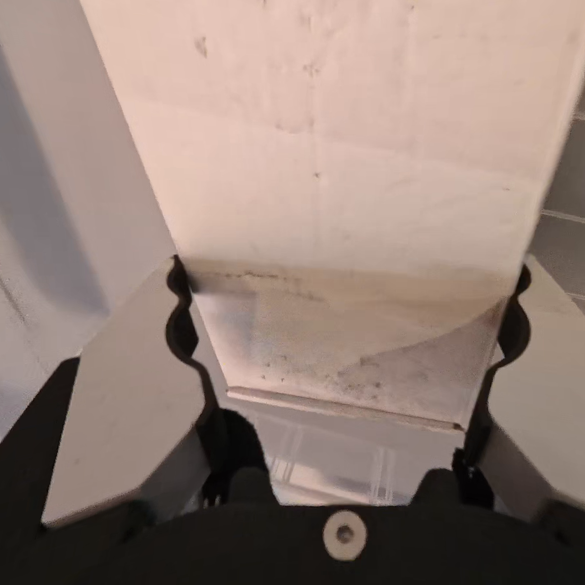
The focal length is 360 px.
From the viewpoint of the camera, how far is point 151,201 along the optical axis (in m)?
0.19

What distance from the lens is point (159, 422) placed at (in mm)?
73

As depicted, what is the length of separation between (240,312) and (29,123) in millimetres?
139

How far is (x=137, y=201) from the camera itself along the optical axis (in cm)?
19.2

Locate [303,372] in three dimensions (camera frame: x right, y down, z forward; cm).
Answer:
(0.6, 3.1, 14.3)

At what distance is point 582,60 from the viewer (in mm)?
60

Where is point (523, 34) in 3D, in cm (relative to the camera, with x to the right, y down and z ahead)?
(4.3, -4.8, 6.1)

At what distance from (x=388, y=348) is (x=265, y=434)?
0.22m

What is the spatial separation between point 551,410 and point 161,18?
112 mm

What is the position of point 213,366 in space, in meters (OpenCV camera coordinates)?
(-0.052, 0.052, 0.269)

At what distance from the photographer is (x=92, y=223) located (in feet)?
0.69

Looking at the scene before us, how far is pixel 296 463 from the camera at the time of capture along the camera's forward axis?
1.072 feet

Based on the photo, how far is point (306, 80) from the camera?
7.8 cm

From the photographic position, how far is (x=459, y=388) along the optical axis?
12.5 cm

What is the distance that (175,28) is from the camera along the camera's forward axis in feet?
0.26
